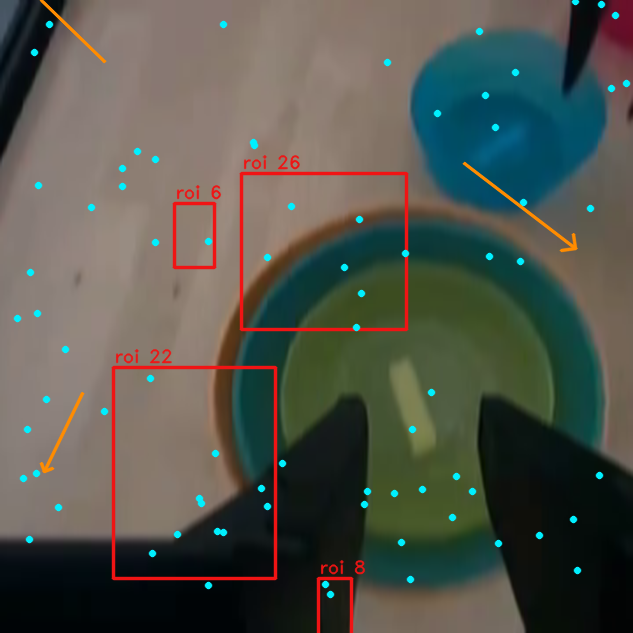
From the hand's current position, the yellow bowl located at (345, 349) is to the left.
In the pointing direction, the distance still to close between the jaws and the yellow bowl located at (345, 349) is 15.3 centimeters.
